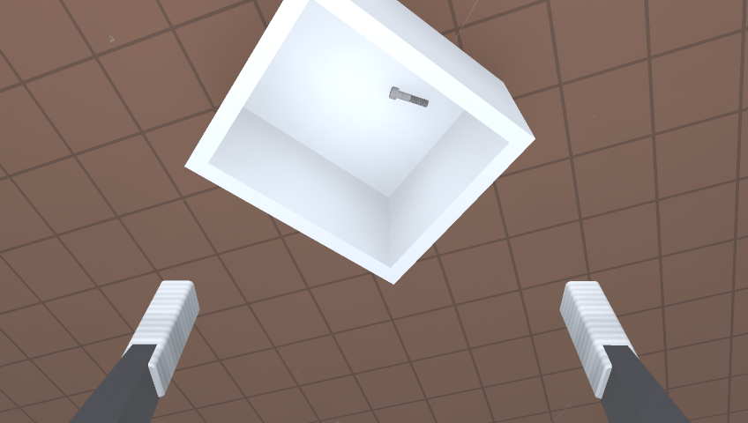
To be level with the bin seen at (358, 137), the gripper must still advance 6 inches.
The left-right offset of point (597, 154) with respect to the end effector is 5 inches to the right.
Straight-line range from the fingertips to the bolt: 6 inches.
